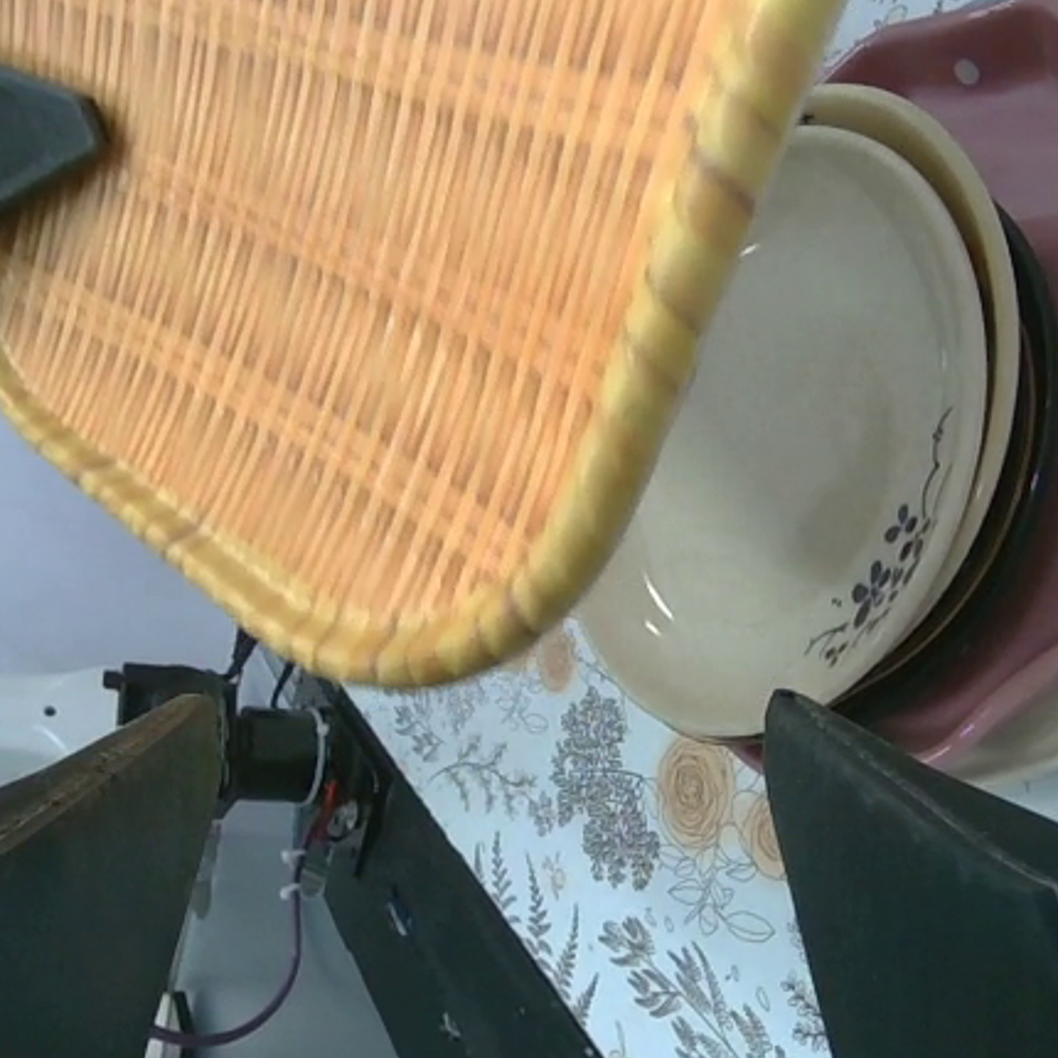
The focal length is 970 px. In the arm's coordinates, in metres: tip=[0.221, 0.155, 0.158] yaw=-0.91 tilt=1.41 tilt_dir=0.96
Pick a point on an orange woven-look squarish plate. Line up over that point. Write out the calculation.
Orange woven-look squarish plate: at (360, 321)
Where the gripper would land: (1029, 781)
Offset right in the image ≈ -0.006 m
Offset up in the image ≈ 0.068 m
Image right, in the arm's axes = (cos(yaw), sin(yaw)) = (cos(-0.91), sin(-0.91)) = (0.614, -0.790)
Image up, in the arm's axes = (-sin(yaw), cos(yaw)) = (0.790, 0.614)
Move = offset right * image right + offset up * image up = -0.006 * (0.614, -0.790) + 0.068 * (0.790, 0.614) = (0.050, 0.046) m
Target = tip + move = (0.221, 0.155) + (0.050, 0.046) = (0.271, 0.201) m
Distance to move = sqrt(0.050^2 + 0.046^2) = 0.068 m
Already lined up (within 0.02 m)? 0.068 >= 0.02, so no
